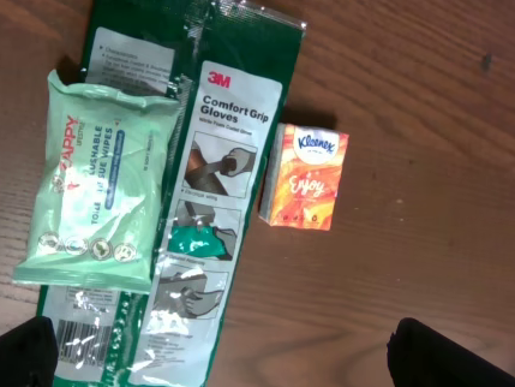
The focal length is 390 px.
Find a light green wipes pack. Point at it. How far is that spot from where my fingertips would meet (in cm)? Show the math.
Where the fingertips would meet: at (217, 341), depth ~ 9.5 cm
Light green wipes pack: at (109, 127), depth ~ 22.6 cm
Ahead = object depth - fingertip depth = 22.6 - 9.5 = 13.1 cm
Right of the fingertips ~ -6.4 cm
Down from the fingertips ~ -7.7 cm
Straight-line distance = sqrt(ahead**2 + right**2 + down**2) = sqrt(13.1**2 + (-6.4)**2 + (-7.7)**2) = 16.5 cm
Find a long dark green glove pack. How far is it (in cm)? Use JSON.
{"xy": [186, 45], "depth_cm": 24.9}
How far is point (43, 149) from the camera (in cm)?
25.1
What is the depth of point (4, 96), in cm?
23.8
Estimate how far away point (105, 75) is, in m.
0.242
